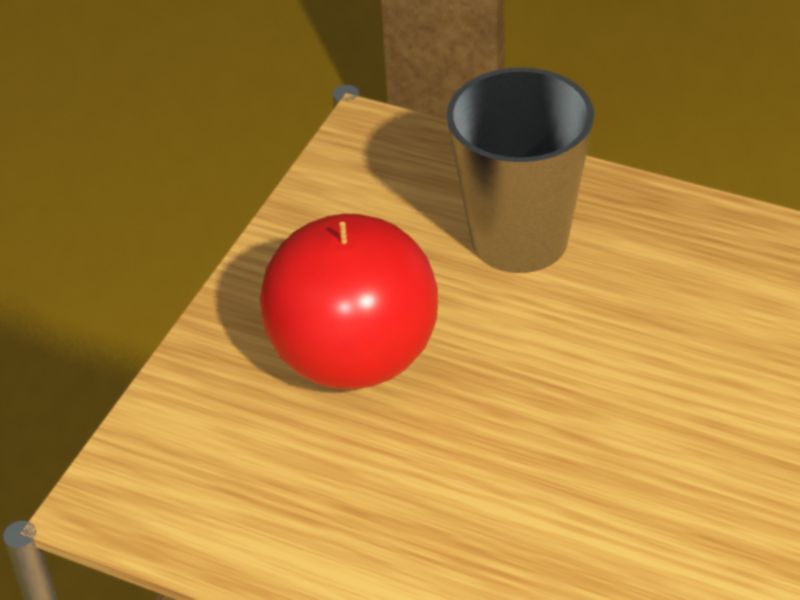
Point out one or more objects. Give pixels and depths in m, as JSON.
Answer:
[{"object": "cup", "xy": [521, 190], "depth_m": 0.797}]

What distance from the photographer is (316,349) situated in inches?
29.75

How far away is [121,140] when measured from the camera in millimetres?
2783

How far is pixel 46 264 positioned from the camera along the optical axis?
2.597 meters

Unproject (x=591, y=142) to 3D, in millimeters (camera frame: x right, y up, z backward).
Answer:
(288, 237, -2732)

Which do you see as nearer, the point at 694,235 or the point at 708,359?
the point at 708,359

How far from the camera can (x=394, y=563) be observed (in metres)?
0.730

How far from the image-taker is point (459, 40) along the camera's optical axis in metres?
2.479

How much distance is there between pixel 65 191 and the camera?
8.877 feet

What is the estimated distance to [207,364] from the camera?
2.662 ft

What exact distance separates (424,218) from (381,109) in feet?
0.281

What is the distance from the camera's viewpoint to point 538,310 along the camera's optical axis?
0.826 m

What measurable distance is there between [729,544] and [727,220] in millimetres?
191

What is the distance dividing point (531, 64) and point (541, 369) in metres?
2.113

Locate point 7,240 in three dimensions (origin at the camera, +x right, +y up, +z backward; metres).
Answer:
(-0.569, 0.086, -2.636)

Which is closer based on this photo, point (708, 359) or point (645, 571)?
point (645, 571)

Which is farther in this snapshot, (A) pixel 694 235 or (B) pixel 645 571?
(A) pixel 694 235

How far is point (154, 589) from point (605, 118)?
211.6 centimetres
